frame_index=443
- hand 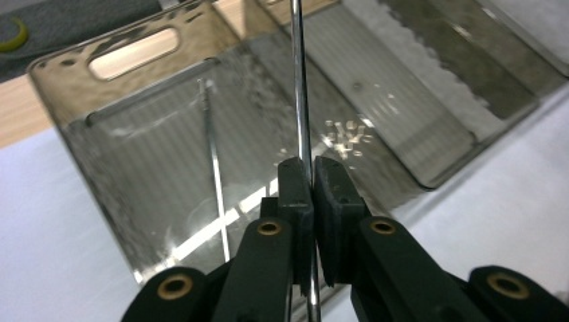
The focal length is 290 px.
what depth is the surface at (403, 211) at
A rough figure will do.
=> It's about 28 centimeters away.
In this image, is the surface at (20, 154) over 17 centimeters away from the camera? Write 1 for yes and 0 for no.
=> 1
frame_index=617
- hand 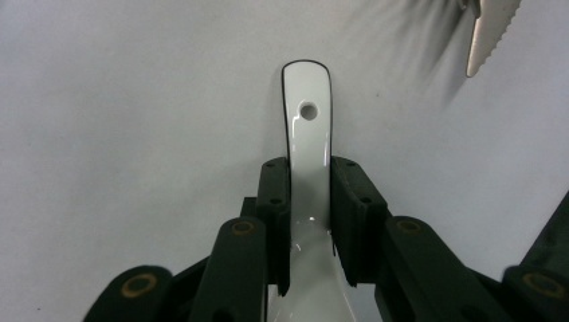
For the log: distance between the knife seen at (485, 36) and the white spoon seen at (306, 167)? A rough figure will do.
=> Roughly 8 centimeters in a straight line.
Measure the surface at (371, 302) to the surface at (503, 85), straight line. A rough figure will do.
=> Around 10 centimeters.
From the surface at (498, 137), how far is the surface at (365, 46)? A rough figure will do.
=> 6 centimeters or so.
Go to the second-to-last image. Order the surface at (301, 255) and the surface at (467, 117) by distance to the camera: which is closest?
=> The surface at (301, 255), by the look of it.
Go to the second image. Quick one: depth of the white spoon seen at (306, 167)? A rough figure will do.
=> Around 9 centimeters.
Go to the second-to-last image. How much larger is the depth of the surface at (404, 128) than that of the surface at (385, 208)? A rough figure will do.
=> Looks like 5 centimeters.
